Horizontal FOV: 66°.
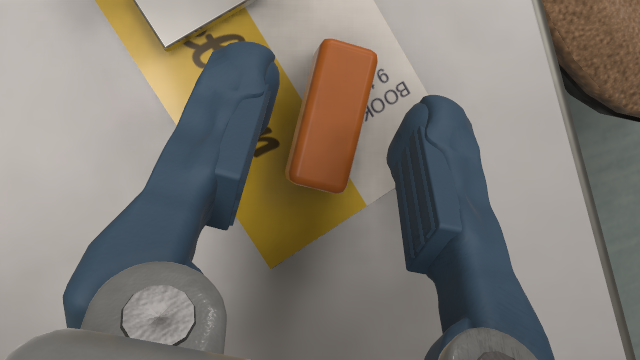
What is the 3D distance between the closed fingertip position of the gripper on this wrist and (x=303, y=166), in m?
0.025

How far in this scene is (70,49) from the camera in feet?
0.484

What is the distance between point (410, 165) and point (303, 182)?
1.53 inches

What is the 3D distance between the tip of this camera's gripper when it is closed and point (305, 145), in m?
0.022

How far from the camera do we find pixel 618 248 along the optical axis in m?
1.019

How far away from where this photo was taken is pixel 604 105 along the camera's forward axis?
1.695 ft

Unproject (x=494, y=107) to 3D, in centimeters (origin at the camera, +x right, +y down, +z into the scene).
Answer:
(6.0, -2.5, 16.9)

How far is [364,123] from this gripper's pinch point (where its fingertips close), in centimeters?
4.1

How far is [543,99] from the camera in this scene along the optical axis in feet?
0.562

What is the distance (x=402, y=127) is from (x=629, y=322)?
115.1 cm

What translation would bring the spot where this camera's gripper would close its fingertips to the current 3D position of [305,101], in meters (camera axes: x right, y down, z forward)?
(-0.008, -0.006, 0.022)

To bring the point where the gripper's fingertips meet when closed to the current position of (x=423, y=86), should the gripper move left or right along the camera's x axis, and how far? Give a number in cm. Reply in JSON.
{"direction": "right", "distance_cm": 3.0}

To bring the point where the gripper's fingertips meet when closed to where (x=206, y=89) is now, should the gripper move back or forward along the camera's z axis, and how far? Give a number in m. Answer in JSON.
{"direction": "back", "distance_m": 0.021}

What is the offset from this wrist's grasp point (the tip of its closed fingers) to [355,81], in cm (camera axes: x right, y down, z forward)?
(0.6, -1.1, 2.0)

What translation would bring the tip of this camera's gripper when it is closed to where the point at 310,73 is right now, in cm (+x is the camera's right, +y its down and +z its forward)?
(-0.7, -1.5, 2.8)

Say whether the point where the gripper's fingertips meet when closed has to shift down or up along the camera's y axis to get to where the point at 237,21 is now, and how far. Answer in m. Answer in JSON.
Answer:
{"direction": "up", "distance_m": 0.032}

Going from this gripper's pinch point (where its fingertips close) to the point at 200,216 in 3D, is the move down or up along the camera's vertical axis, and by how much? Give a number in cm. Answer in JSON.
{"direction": "down", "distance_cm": 2.3}

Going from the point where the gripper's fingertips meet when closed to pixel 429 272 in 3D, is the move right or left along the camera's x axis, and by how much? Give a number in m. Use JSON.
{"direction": "right", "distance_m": 0.018}

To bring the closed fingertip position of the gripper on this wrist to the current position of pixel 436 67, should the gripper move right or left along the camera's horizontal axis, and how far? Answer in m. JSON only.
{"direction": "right", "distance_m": 0.035}

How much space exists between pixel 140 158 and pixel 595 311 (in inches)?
6.55
